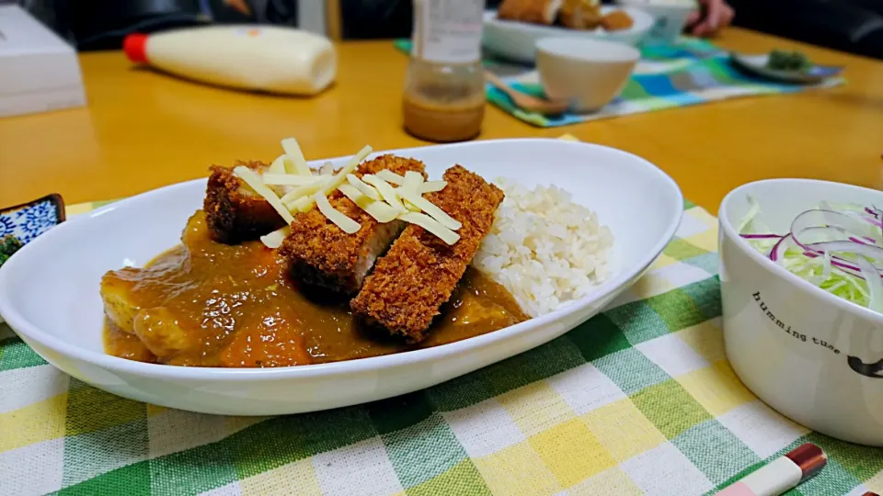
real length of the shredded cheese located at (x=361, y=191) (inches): 3.6
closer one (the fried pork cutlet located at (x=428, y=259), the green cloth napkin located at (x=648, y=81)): fried pork cutlet
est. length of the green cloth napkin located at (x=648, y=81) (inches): 16.4
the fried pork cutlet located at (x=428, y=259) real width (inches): 1.1
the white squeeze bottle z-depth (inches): 21.5
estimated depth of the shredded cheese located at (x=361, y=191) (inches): 10.5
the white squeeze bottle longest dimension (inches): 6.7
